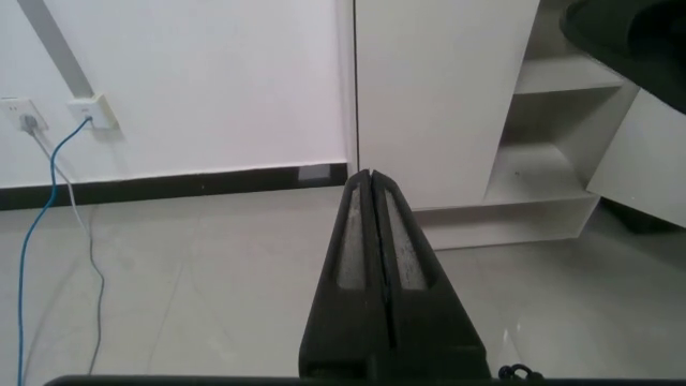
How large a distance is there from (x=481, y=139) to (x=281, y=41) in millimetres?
430

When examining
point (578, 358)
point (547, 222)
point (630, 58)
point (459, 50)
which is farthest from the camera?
point (547, 222)

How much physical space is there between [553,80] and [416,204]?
0.320 m

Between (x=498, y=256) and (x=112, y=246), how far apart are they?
865 millimetres

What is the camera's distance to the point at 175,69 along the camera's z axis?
0.718 metres

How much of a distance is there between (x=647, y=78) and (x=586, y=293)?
1.731 ft

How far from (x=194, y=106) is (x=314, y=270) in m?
0.443

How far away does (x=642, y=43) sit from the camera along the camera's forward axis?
0.293 meters

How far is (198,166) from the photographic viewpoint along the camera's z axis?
2.823ft

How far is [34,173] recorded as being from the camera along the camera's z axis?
84.4 centimetres

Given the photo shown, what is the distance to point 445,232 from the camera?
76.7 cm

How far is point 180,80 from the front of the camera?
2.406 ft

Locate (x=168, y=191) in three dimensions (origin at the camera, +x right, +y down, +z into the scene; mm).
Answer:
(-434, -19, 882)

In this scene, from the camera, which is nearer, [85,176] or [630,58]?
[630,58]

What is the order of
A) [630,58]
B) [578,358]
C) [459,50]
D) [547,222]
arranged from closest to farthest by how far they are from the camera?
[630,58], [459,50], [578,358], [547,222]

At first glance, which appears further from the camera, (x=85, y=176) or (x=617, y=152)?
(x=85, y=176)

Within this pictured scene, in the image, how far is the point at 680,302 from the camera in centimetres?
65.4

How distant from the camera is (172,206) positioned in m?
0.881

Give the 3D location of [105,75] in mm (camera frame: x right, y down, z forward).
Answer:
(-485, -254, 717)

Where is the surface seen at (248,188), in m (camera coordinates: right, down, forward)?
(-0.237, -0.027, 0.894)

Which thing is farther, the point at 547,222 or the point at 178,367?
the point at 547,222

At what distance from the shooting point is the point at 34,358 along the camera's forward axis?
629 millimetres

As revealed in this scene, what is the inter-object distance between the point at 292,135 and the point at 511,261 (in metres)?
0.558
